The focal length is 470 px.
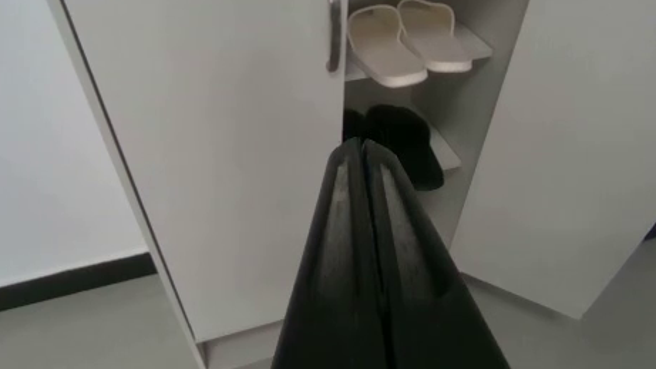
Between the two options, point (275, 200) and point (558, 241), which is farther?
point (558, 241)

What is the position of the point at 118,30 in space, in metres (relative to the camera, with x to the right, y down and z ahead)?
(-0.197, -0.144, 0.427)

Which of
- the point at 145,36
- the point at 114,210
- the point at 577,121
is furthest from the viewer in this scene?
the point at 114,210

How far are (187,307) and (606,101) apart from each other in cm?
70.0

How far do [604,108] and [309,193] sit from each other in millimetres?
426

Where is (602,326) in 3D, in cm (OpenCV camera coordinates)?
(64.9, 33.8, 111.1)

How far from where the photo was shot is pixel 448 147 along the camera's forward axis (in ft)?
2.979

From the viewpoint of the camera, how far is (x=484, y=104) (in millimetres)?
756

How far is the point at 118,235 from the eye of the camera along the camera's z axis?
3.385 feet

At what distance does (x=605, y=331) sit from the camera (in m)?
1.103

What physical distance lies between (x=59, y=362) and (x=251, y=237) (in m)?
0.622

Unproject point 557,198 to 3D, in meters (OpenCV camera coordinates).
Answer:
(0.373, 0.023, 0.765)

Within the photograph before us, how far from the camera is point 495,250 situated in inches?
35.45

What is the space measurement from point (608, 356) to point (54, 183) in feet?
4.075

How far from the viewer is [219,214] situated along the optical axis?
0.646 metres

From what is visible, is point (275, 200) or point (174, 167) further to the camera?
point (275, 200)

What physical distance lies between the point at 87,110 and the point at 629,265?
52.11 inches

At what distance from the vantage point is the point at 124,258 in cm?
107.4

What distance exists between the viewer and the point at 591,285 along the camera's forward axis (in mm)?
845

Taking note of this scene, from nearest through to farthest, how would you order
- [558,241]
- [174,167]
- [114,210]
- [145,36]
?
[145,36] < [174,167] < [558,241] < [114,210]

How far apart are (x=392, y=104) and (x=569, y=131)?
396mm

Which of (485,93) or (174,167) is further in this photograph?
(485,93)

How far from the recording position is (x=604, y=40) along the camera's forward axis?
58.5 centimetres
